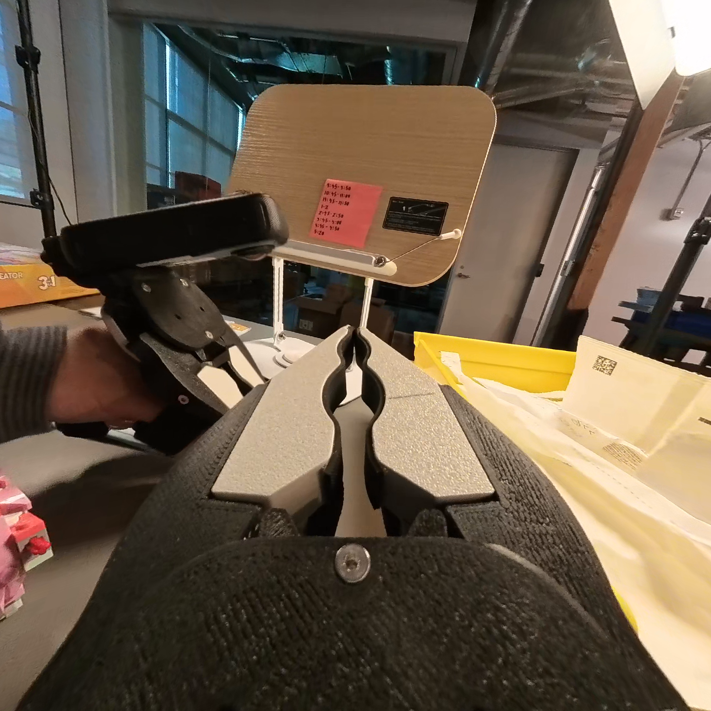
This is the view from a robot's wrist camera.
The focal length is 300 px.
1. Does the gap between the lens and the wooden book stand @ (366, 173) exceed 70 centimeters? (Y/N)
N.
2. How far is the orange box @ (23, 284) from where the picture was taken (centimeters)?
44.5 centimeters.
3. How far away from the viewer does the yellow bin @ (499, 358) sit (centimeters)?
33.3 centimeters.
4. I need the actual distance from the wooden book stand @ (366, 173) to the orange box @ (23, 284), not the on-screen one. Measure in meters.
0.529 meters.
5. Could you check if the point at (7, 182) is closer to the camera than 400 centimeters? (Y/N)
Y.
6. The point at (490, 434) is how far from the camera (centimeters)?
7.9 centimeters.
